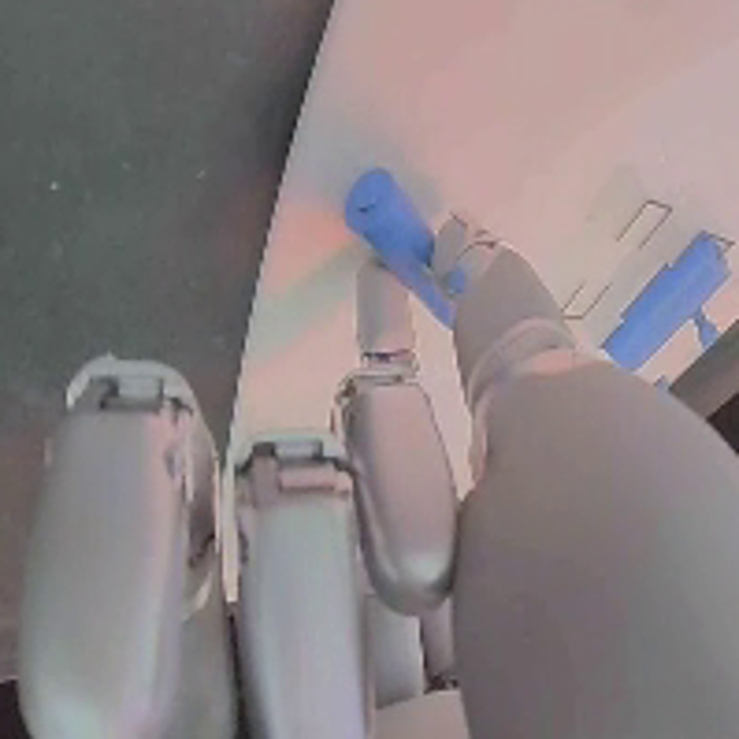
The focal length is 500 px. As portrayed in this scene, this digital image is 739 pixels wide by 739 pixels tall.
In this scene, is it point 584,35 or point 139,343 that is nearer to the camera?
point 584,35

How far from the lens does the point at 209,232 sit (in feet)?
0.412

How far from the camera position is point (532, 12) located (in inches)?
3.97

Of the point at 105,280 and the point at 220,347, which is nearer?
the point at 105,280

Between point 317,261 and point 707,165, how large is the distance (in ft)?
0.505

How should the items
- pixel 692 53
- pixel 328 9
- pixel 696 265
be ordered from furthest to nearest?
pixel 696 265 → pixel 692 53 → pixel 328 9

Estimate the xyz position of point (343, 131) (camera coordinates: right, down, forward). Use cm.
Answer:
(-0.7, -4.3, 11.2)

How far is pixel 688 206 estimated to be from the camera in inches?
7.10

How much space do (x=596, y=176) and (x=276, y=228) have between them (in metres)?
0.102

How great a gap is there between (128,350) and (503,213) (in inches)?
4.64

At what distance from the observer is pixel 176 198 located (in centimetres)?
11.4

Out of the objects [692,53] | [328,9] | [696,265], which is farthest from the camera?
[696,265]

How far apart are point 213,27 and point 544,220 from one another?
0.373 feet

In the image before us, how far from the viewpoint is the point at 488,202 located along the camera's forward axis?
0.144 metres

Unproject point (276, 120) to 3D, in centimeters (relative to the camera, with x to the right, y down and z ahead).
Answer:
(-2.2, -4.4, 10.9)

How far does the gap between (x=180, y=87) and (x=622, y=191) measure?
0.143 metres

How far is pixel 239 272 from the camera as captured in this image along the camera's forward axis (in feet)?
0.458

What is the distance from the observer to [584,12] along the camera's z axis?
0.103 meters

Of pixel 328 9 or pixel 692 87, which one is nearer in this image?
pixel 328 9

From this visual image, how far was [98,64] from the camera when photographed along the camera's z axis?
8.5 cm

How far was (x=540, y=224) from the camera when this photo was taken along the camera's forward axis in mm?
159

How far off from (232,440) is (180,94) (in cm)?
11.7

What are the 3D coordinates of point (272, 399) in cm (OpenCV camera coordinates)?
(-3.5, 0.8, 18.2)
